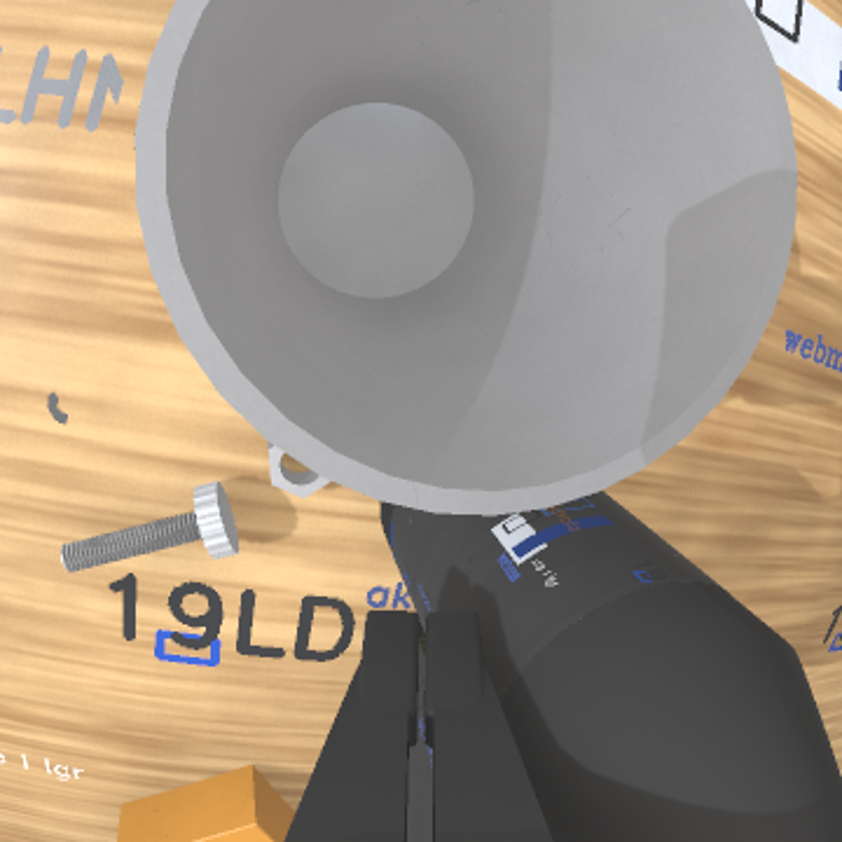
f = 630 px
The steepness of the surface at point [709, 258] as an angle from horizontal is 83°.
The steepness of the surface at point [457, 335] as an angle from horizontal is 83°.
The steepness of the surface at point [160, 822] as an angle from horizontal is 90°.
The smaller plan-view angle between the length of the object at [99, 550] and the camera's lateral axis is 11°.
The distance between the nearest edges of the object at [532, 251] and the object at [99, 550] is 5.1 centimeters.
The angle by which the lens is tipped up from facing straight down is 22°.
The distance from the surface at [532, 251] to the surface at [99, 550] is 12.6 centimeters.
